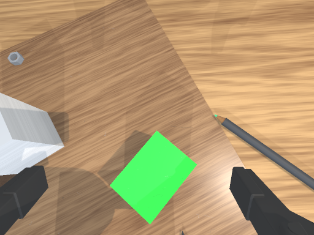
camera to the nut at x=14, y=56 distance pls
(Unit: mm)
215 mm

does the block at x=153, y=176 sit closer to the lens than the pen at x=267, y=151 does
Yep

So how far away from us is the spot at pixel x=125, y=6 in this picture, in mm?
229 mm

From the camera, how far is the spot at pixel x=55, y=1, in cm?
23.6 cm

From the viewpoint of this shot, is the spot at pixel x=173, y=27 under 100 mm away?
Nope

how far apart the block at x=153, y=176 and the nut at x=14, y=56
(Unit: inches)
8.5 in

